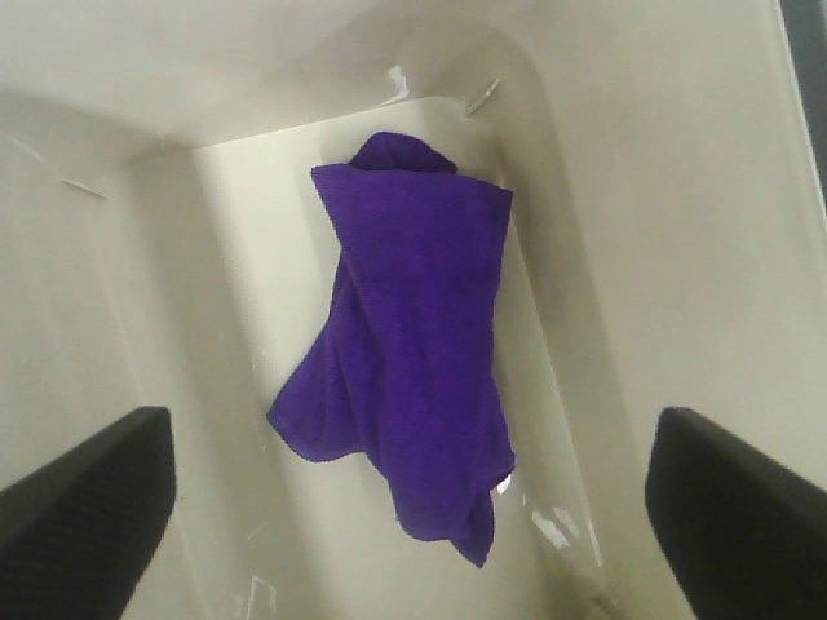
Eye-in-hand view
The distance separating the purple towel seen at x=414, y=336 from the fingertips is 6.4 inches.
